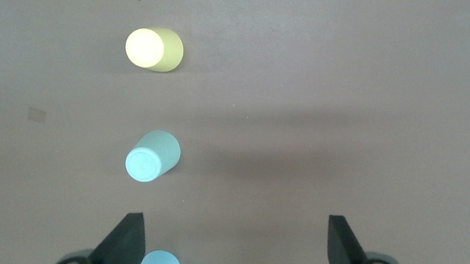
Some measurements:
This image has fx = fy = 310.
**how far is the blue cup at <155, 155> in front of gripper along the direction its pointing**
31.5 cm

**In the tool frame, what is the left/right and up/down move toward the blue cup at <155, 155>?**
14.8 cm to the left, 4.9 cm down

